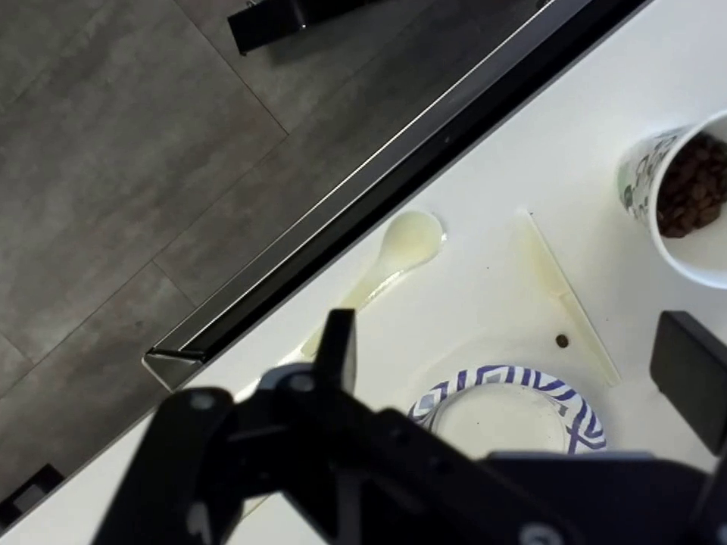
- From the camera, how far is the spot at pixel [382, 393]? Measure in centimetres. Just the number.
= 43.0
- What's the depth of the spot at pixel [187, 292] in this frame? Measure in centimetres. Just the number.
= 142.5
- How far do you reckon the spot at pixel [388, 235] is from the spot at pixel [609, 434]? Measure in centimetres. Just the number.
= 22.3
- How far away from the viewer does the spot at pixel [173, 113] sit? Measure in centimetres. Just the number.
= 130.8
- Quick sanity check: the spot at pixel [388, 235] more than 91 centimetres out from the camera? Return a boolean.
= False
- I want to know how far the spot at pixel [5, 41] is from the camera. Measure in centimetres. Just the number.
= 134.1
